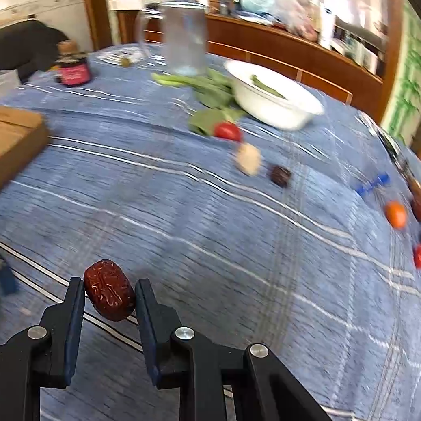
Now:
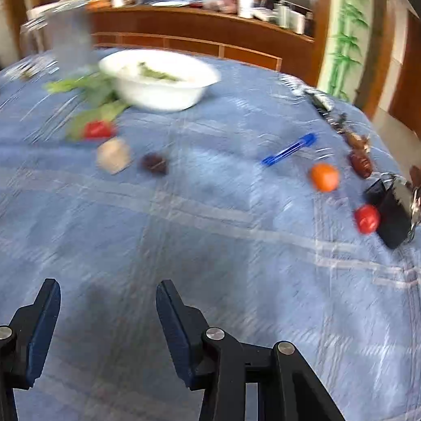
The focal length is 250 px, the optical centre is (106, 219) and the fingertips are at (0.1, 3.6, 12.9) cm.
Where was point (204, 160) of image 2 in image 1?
[315, 180]
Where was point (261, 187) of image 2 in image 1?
[357, 213]
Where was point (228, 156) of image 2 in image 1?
[331, 181]
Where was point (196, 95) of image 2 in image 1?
[303, 119]
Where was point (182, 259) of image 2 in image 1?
[307, 263]
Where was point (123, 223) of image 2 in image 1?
[260, 225]
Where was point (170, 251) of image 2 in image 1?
[299, 256]
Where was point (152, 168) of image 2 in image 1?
[279, 178]
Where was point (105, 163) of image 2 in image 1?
[241, 164]
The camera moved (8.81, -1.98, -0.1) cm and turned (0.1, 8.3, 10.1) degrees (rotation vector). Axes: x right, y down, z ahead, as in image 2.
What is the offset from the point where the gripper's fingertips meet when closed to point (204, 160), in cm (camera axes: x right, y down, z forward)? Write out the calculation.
Same point in image 1: (315, 180)
Lens distortion: too large to triangulate
Depth by eye ≈ 21.7 cm
Right of the camera ≈ 9.2 cm
Down from the camera ≈ -5.6 cm
Offset = (right, down, depth) − fingertips = (9.2, -5.6, 21.7) − (0.1, 3.6, 12.9) = (9.1, -9.2, 8.8) cm
Between the fingers? no
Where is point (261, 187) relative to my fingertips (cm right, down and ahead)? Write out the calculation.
Same point in image 1: (357, 213)
Lens distortion: too large to triangulate
Depth by eye ≈ 19.2 cm
Right of the camera ≈ 13.9 cm
Down from the camera ≈ -2.9 cm
Offset = (right, down, depth) − fingertips = (13.9, -2.9, 19.2) − (0.1, 3.6, 12.9) = (13.8, -6.5, 6.3) cm
Between the fingers? no
